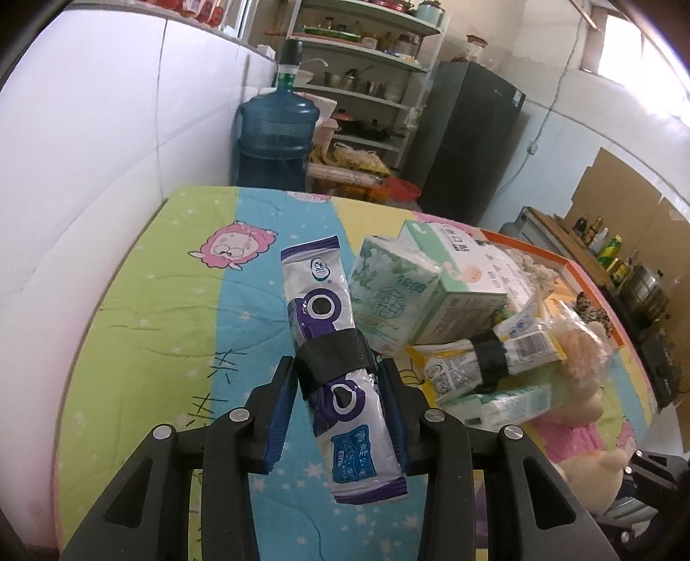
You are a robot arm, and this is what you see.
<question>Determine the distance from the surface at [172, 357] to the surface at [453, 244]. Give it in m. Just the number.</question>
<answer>0.2</answer>
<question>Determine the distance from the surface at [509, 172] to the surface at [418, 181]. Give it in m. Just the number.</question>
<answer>0.8</answer>
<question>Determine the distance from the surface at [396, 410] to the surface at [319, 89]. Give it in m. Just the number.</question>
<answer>2.0</answer>
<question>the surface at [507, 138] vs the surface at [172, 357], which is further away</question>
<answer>surface at [507, 138]</answer>
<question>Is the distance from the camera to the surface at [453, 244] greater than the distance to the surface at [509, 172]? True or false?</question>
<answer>false</answer>
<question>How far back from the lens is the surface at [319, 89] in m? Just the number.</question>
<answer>1.4</answer>
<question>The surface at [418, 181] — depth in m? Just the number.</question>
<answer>1.9</answer>
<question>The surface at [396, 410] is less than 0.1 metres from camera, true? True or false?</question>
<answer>true</answer>
